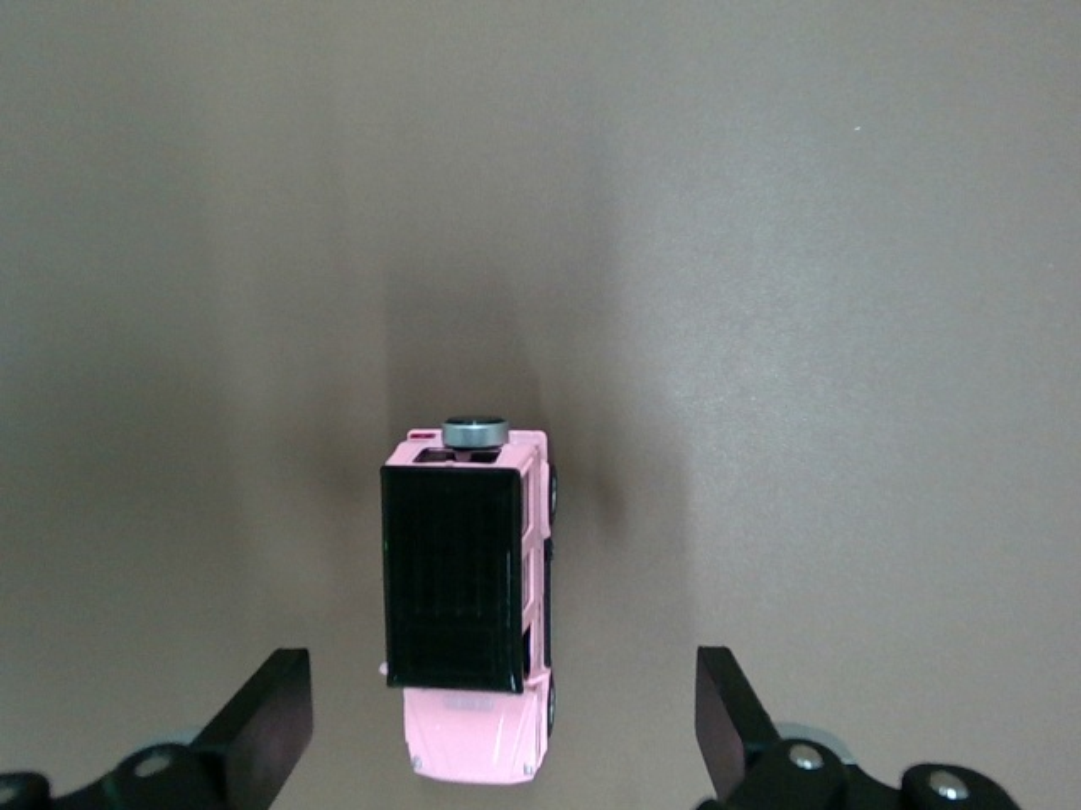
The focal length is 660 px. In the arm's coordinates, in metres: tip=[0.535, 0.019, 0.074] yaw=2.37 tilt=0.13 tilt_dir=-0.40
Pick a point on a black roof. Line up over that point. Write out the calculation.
Black roof: at (453, 572)
Where the gripper would land: (522, 610)
Gap right in the picture ≈ -0.020 m
Gap up in the picture ≈ 0.012 m
Picture right, in the arm's axes = (cos(yaw), sin(yaw)) = (cos(2.37), sin(2.37)) = (-0.717, 0.697)
Picture up, in the arm's axes = (-sin(yaw), cos(yaw)) = (-0.697, -0.717)
Move = gap right × picture right + gap up × picture up = -0.020 × (-0.717, 0.697) + 0.012 × (-0.697, -0.717) = (0.006, -0.023) m
Target = tip + move = (0.535, 0.019) + (0.006, -0.023) = (0.541, -0.004) m
Distance to move = √(0.006² + (-0.023)²) = 0.024 m
Already lined up (within 0.02 m)? 0.024 ≥ 0.02, so no
